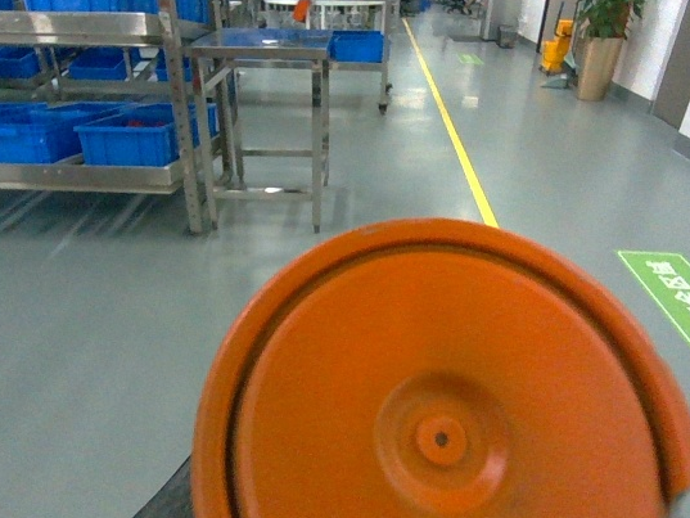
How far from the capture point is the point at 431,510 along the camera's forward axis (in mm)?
75

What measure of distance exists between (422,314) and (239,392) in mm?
30

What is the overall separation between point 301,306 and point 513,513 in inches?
1.67

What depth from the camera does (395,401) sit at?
0.080 metres

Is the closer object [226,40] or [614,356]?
[614,356]

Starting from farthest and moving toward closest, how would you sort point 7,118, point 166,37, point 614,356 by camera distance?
point 7,118 > point 166,37 > point 614,356

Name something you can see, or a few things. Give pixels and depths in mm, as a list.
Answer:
- orange cap (442, 409): 80 mm

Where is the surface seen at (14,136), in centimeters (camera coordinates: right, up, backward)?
(-130.6, 48.4, -199.7)

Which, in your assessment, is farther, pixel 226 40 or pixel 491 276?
pixel 226 40

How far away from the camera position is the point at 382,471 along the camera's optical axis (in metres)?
0.077

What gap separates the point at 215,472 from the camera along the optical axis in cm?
7.3

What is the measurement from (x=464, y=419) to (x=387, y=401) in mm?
12

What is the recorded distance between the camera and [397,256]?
7.8 cm

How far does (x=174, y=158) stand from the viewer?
2105 mm

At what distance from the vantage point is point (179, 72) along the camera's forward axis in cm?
188.8

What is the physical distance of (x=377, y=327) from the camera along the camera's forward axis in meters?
0.079

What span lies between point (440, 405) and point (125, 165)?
2.150 meters

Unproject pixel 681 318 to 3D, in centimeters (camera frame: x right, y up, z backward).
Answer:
(118.7, -21.0, -184.6)
